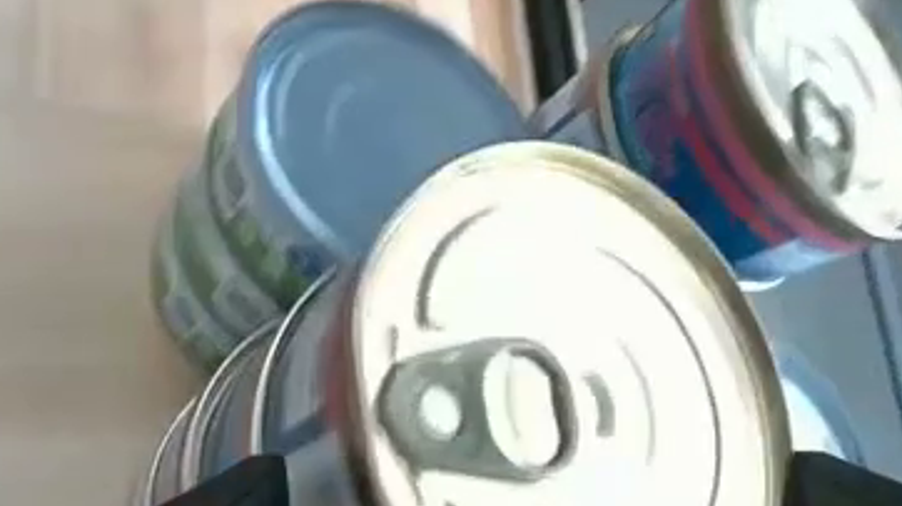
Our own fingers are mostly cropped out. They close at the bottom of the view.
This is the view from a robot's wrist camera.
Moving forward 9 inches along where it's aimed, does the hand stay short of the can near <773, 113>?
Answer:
Nope.
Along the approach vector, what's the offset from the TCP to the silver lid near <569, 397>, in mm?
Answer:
14 millimeters.
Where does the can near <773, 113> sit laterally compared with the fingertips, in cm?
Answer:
Right: 5.7 centimeters.
